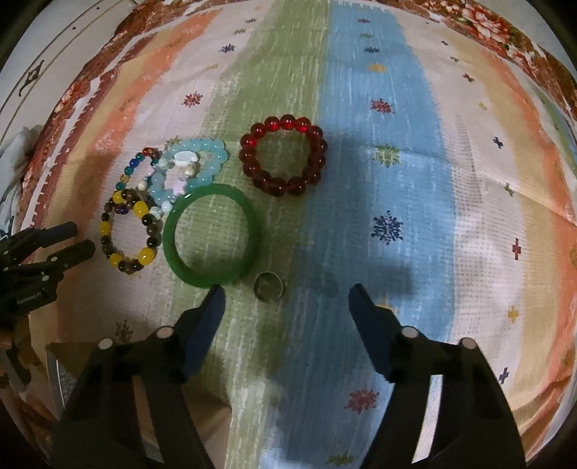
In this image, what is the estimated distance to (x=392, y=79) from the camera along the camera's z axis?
0.569 feet

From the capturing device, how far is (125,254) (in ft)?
0.509

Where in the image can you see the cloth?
[379, 108]

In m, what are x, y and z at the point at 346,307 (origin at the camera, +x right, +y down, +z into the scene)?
(0.036, 0.046, 0.130)

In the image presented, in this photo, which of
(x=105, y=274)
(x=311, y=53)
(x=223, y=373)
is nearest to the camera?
(x=223, y=373)

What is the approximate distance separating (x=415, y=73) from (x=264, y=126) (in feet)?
0.635

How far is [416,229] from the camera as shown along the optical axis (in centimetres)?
13.7

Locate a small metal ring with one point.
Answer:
[269,286]

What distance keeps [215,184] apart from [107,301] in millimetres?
148

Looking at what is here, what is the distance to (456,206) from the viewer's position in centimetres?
13.6

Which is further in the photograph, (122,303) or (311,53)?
(311,53)

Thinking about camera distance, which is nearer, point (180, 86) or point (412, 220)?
point (412, 220)

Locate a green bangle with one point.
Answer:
(211, 235)

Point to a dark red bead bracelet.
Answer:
(285, 155)

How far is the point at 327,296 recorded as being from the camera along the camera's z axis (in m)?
0.134

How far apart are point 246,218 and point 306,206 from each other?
0.042 m

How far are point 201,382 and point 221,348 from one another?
0.035 m

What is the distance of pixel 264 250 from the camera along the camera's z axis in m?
0.146

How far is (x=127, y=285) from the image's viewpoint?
0.485 ft

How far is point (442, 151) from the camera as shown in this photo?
0.486 feet

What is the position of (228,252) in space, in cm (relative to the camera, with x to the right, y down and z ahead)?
(-4.1, 1.3, 14.8)

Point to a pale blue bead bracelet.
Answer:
(195, 168)
